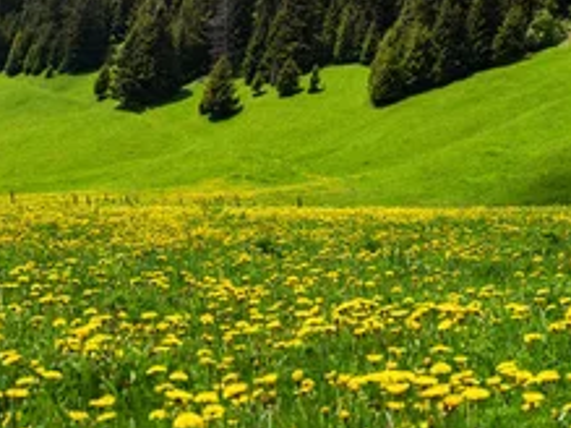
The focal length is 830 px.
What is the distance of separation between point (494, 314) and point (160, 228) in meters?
14.9

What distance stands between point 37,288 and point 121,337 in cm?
387

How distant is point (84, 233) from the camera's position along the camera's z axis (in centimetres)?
2168

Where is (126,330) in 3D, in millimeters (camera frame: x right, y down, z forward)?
(-1453, 1095, 8548)

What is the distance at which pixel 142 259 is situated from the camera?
15.8 metres

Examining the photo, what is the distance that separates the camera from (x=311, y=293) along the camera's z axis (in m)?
10.8

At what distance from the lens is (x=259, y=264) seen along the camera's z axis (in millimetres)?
14798

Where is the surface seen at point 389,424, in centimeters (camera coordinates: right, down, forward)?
(51, 102, 407)

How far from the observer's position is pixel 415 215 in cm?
2852

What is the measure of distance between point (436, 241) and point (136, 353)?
11.7 m

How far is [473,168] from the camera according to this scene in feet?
200

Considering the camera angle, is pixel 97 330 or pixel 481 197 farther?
pixel 481 197

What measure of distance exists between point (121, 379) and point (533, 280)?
6999mm

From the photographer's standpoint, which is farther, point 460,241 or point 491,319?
point 460,241

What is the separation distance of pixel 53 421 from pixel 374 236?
15.0 m

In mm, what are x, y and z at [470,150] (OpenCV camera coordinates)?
(14912, -5147, 66163)

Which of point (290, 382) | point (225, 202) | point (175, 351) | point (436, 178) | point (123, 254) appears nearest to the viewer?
point (290, 382)

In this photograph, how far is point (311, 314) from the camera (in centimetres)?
809

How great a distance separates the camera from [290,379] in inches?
250

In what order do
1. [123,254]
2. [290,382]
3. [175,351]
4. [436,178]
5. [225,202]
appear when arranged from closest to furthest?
1. [290,382]
2. [175,351]
3. [123,254]
4. [225,202]
5. [436,178]

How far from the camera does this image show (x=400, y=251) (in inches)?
632

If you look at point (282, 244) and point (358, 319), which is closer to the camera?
point (358, 319)

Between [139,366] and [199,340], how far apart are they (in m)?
1.22
